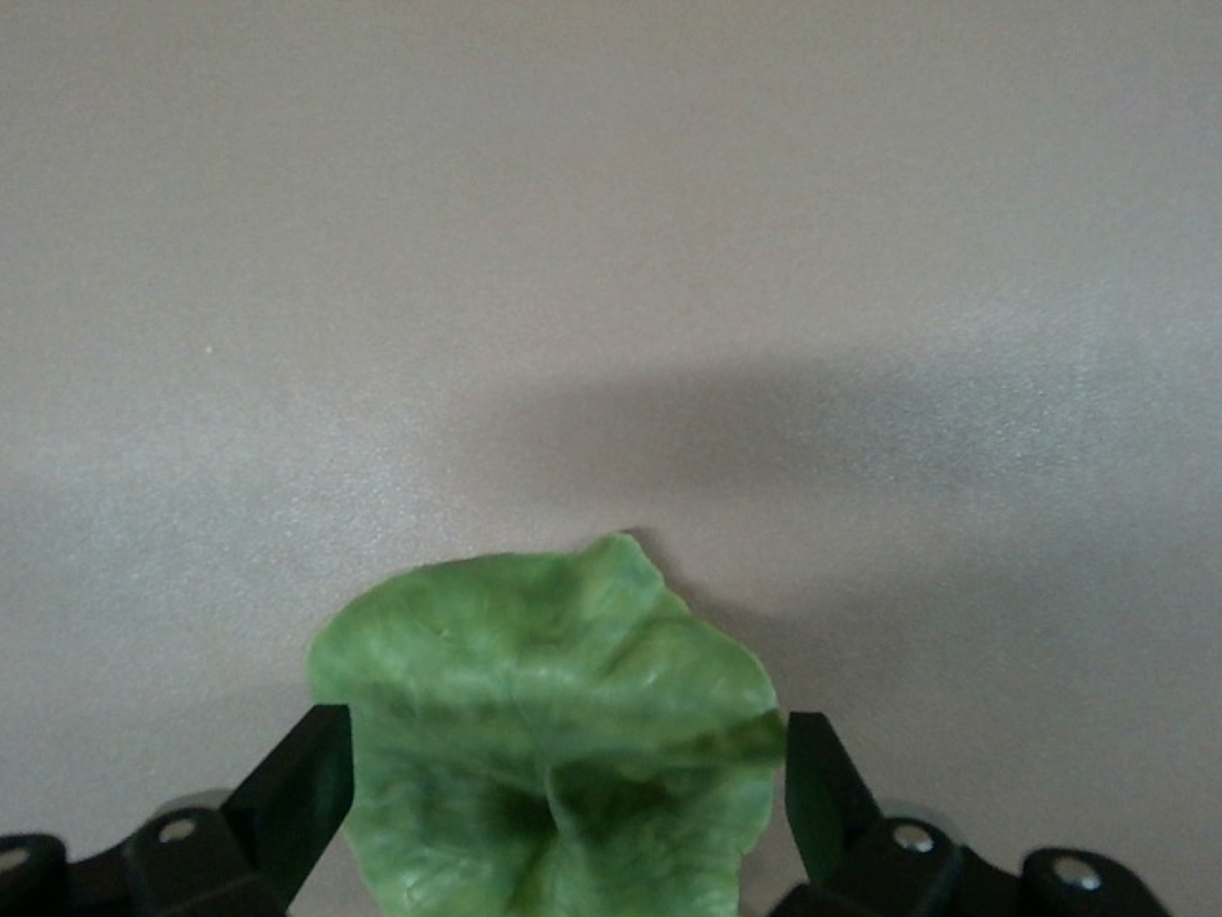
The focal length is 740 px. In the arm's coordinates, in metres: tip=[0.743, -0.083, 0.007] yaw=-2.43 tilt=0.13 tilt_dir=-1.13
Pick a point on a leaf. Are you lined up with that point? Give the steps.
Leaf: pixel (569, 746)
Spot straight below the gripper: (570, 746)
Offset right in the image ≈ 0.000 m
Offset up in the image ≈ 0.004 m
Image right, in the arm's axes = (cos(yaw), sin(yaw)) = (cos(-2.43), sin(-2.43)) = (-0.757, -0.653)
Image up, in the arm's axes = (-sin(yaw), cos(yaw)) = (0.653, -0.757)
Move = offset right × image right + offset up × image up = 0.000 × (-0.757, -0.653) + 0.004 × (0.653, -0.757) = (0.003, -0.003) m
Target = tip + move = (0.743, -0.083) + (0.003, -0.003) = (0.746, -0.086) m
Distance to move = √(0.003² + (-0.003)²) = 0.004 m
Lined up (within 0.02 m)? 0.004 < 0.02, so yes
